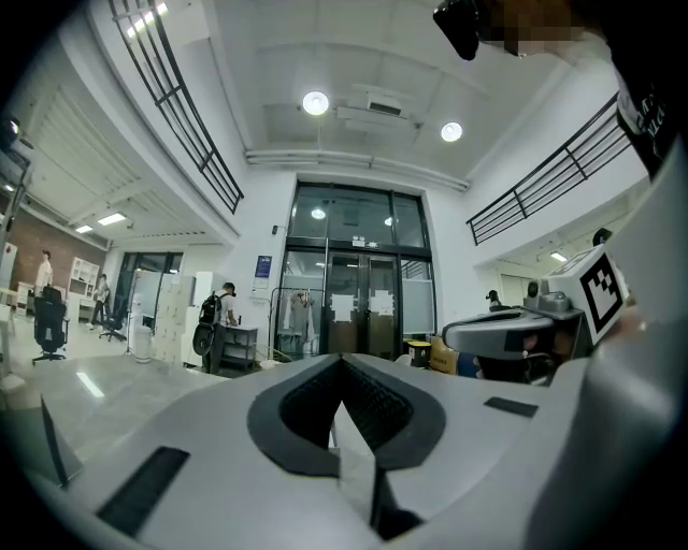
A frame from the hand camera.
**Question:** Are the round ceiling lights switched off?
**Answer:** No, they're lit.

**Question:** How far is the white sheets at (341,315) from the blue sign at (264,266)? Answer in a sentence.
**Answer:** They're about 1.79 meters apart.

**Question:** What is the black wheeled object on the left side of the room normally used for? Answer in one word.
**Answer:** Sitting

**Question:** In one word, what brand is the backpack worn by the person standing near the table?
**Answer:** Unknown

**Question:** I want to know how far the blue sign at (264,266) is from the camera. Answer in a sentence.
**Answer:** The blue sign at (264,266) sits about 3.00 meters away.

